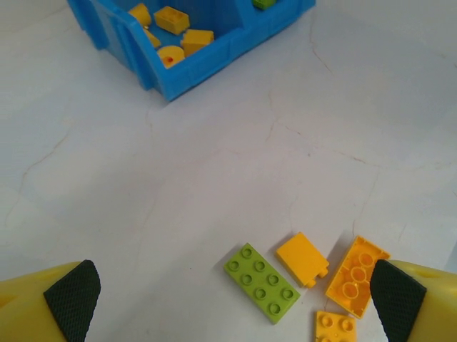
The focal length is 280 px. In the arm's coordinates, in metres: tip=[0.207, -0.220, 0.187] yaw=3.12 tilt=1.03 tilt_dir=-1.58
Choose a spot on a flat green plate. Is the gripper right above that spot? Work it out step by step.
Flat green plate: pixel (261, 282)
Going straight down, the gripper lands at: (239, 323)
Error right in the image ~ 0.019 m
Error up in the image ~ 0.029 m
Image right, in the arm's axes = (cos(yaw), sin(yaw)) = (cos(3.12), sin(3.12)) = (-1.000, 0.022)
Image up, in the arm's axes = (-sin(yaw), cos(yaw)) = (-0.022, -1.000)
Move = error right * image right + error up * image up = 0.019 * (-1.000, 0.022) + 0.029 * (-0.022, -1.000) = (-0.020, -0.029) m
Target = tip + move = (0.207, -0.220) + (-0.020, -0.029) = (0.187, -0.249) m
Length of the move = sqrt((-0.020)**2 + (-0.029)**2) = 0.035 m
Lined up (within 0.02 m)? 0.035 >= 0.02, so no
